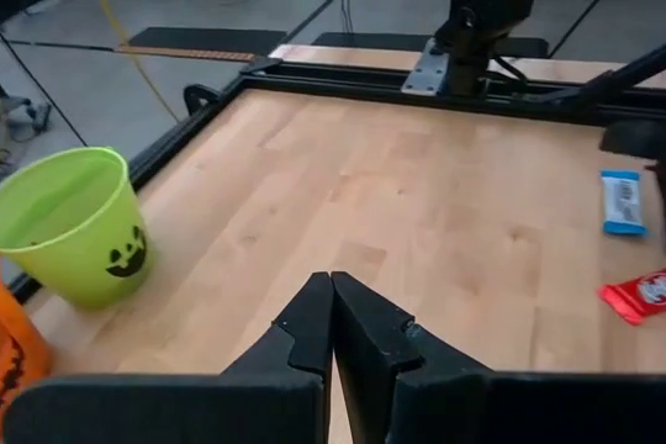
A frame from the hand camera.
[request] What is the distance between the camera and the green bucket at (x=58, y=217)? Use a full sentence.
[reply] From where the picture was taken, the green bucket at (x=58, y=217) is about 44.6 cm away.
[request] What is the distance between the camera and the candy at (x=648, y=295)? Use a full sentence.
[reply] From where the picture was taken, the candy at (x=648, y=295) is about 33.1 cm away.
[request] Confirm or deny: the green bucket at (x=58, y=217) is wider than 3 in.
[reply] yes
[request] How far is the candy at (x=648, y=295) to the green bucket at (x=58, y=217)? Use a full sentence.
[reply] The candy at (x=648, y=295) and the green bucket at (x=58, y=217) are 57.5 cm apart.
